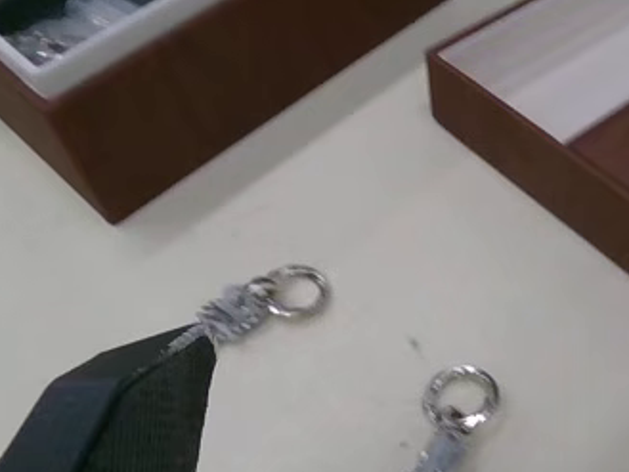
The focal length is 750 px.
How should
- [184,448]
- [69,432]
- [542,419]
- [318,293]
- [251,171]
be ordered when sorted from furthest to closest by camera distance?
[251,171] → [318,293] → [542,419] → [184,448] → [69,432]

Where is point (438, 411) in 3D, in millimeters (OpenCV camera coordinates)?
(33, 48, 196)

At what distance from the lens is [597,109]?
26.0 centimetres

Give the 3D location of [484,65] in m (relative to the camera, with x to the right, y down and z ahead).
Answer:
(0.059, -0.059, 0.257)

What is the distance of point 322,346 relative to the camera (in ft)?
0.71

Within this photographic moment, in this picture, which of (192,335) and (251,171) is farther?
(251,171)

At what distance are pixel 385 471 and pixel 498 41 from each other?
15.2cm

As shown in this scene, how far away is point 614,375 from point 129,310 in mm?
148

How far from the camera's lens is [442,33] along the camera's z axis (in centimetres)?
30.2

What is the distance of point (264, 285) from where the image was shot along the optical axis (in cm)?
23.5

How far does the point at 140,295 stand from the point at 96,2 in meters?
0.16

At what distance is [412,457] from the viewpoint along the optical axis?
7.45 inches

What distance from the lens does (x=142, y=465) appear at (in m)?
0.08

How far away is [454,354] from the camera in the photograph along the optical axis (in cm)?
20.7

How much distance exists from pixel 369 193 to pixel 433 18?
0.316 ft

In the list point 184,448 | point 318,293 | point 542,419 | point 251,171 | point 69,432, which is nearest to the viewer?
point 69,432

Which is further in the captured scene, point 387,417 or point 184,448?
point 387,417

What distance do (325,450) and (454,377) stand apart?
0.04 metres

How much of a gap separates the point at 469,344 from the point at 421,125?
96mm

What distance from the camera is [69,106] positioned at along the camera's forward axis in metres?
0.23

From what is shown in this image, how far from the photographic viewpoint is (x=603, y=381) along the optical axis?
192 mm

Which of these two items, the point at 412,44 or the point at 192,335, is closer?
the point at 192,335

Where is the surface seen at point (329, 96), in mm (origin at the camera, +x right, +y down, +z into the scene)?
(6, -52, 290)
